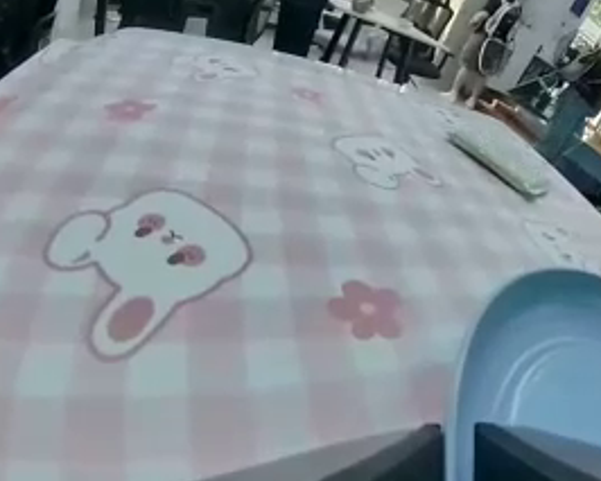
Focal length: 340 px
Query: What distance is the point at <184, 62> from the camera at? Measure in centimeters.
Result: 34.6
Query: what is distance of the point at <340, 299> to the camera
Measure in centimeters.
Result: 15.6
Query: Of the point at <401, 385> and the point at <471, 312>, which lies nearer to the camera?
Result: point at <401, 385>
